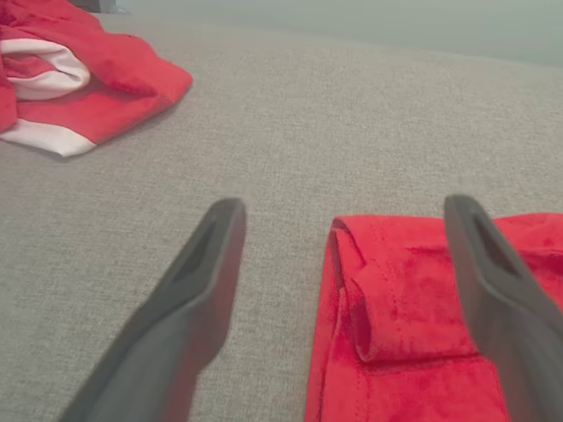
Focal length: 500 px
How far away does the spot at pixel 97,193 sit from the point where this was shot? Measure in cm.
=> 28.0 cm.
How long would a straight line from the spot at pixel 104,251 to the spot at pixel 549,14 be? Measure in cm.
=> 73.8 cm.
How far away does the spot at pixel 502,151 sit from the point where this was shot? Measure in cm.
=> 31.4 cm.
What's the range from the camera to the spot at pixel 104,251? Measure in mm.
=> 252 mm.
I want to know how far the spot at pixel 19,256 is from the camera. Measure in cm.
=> 25.1 cm.
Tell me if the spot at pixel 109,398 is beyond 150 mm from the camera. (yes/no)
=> No.
